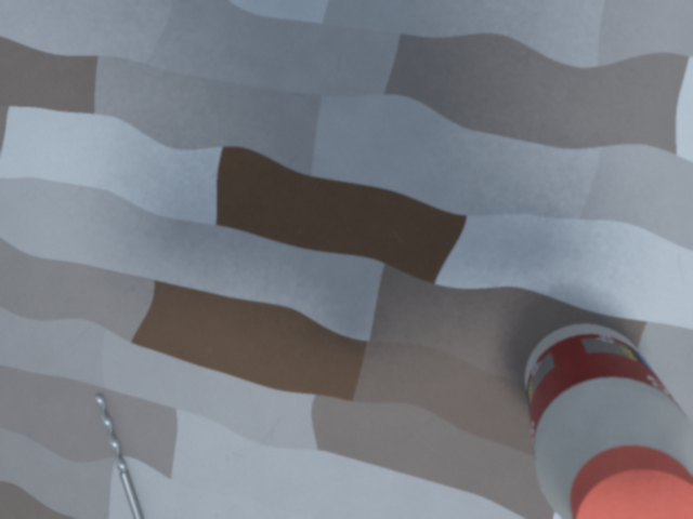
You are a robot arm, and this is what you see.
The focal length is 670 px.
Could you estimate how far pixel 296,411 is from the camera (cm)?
~27.9cm

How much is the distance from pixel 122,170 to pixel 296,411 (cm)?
~12.5cm

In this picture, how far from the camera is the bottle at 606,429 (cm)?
~16.8cm

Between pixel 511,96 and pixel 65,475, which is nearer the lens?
pixel 511,96

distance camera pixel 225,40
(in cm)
~26.2cm

